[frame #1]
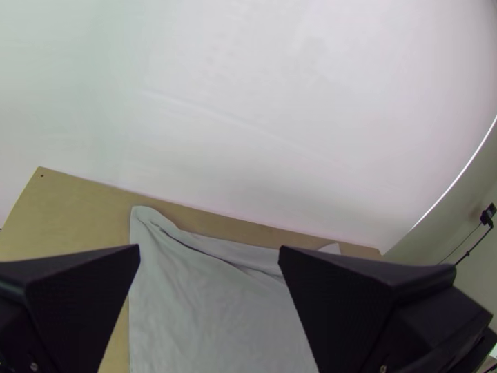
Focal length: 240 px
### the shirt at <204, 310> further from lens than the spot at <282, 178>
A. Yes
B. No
B

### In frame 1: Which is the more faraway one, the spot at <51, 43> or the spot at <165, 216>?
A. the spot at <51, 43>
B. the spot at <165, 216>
B

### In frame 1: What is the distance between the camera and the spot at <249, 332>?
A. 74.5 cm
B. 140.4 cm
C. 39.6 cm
C

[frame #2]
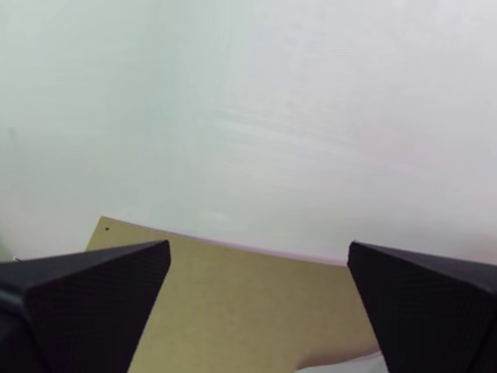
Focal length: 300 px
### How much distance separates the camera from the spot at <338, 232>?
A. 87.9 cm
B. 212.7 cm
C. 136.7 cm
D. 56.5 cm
D

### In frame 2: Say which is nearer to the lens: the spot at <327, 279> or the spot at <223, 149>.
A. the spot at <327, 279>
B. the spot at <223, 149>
B

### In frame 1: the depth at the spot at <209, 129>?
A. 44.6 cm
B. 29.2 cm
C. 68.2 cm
A

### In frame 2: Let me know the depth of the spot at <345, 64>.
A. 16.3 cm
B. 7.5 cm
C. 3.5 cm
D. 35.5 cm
D

